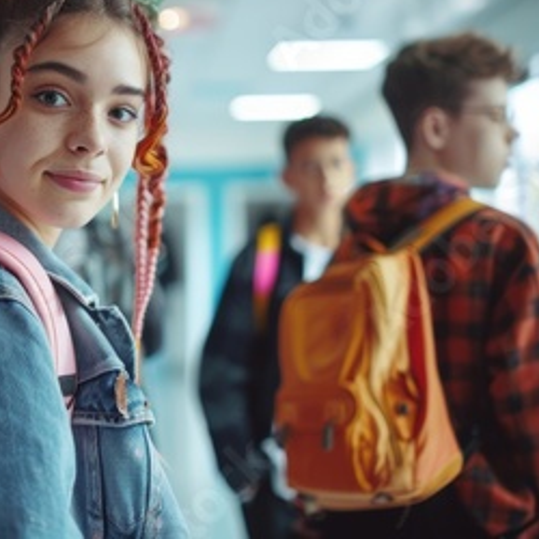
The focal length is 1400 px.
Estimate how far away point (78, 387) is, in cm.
158.5
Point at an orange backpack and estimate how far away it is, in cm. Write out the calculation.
Position in the image: (367, 380)
Edges: (354, 509), (380, 246)
Size in the image = √((380 − 354)² + (509 − 246)²) = 264 px
Real size ≈ 39.8 cm
Distance = focal length × real size ÷ size in the image = 1400 × 39.8 ÷ 264 = 211.1 cm
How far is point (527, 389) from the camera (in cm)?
205.6
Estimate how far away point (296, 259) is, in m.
3.042
